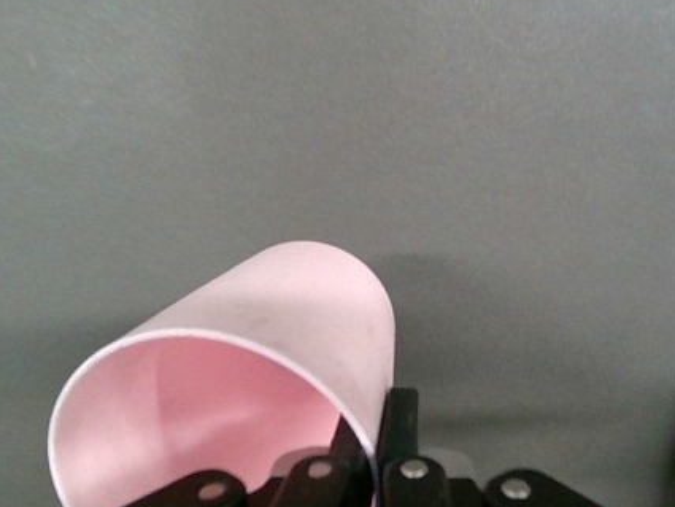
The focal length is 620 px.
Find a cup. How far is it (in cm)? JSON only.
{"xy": [239, 382], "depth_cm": 21.9}
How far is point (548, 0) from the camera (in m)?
0.243
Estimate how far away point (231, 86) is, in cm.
24.5
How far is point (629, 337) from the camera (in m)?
0.252
